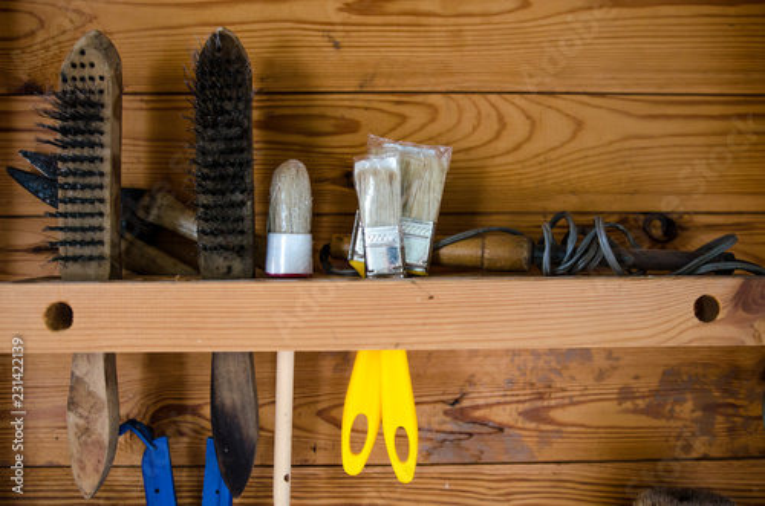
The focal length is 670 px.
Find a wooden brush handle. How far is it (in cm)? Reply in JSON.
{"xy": [95, 366], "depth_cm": 40.6}
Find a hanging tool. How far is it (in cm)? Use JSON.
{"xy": [381, 367], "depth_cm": 42.1}
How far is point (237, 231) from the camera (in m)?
0.407
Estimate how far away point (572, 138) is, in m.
0.490
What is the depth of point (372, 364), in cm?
42.7
